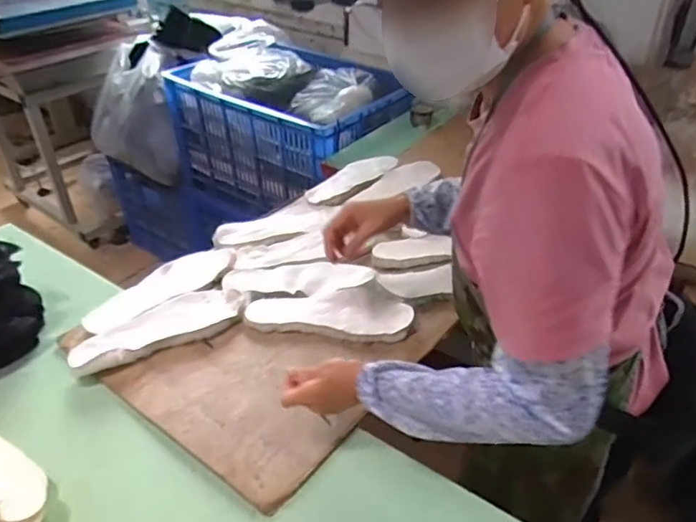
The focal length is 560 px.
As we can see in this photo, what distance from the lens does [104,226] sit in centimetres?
226.7

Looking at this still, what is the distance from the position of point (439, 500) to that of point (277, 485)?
0.20 meters

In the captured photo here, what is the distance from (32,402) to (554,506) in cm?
73.1

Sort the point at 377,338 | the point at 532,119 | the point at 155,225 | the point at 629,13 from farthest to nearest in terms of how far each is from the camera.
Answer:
the point at 155,225, the point at 629,13, the point at 377,338, the point at 532,119

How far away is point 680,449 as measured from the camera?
2.437ft

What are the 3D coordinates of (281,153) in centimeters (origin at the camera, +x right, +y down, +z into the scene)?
(-18.1, -29.2, 153.9)

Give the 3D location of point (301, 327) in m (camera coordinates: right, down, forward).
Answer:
(-0.074, 0.106, 0.900)

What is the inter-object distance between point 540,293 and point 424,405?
20.0cm

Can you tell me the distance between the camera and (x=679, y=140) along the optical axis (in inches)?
48.47

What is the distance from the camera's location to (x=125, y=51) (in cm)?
179.6

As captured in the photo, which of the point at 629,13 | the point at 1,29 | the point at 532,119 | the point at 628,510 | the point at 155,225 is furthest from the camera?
the point at 155,225

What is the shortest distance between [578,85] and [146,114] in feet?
5.15

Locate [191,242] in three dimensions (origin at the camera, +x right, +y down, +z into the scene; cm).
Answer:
(-56.4, -6.6, 204.8)

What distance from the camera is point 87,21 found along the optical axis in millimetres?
1904

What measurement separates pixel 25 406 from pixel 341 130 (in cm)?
93.4

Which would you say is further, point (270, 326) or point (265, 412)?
point (270, 326)

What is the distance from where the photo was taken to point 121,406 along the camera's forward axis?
0.80 meters

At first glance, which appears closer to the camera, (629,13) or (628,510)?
(628,510)

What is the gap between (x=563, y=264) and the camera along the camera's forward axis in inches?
18.16

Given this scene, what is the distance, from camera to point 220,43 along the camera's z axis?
1.85m

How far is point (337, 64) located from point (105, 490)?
1.34 meters

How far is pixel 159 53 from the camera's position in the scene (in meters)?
1.76

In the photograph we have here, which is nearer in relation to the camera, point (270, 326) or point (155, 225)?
point (270, 326)
